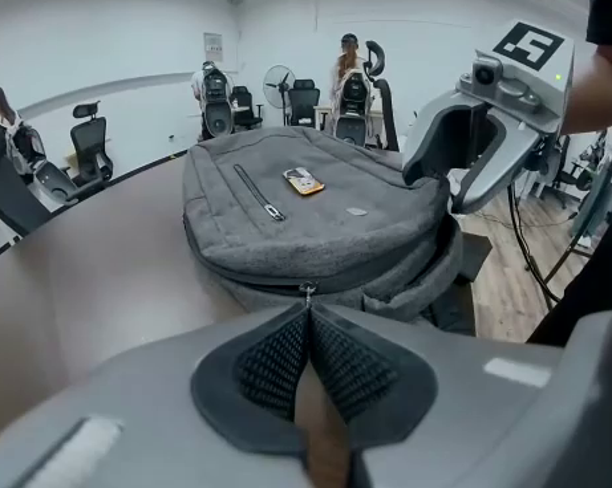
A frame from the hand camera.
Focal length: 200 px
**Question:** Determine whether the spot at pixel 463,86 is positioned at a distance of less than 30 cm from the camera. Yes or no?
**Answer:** Yes

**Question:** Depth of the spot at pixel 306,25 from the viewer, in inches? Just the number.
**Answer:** 83.9

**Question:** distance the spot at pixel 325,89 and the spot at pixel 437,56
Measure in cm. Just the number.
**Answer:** 186.2

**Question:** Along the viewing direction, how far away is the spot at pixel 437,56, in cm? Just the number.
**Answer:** 177.6

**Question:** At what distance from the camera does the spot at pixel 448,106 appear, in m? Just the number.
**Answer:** 0.133

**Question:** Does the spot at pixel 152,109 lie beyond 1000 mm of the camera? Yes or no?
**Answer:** Yes

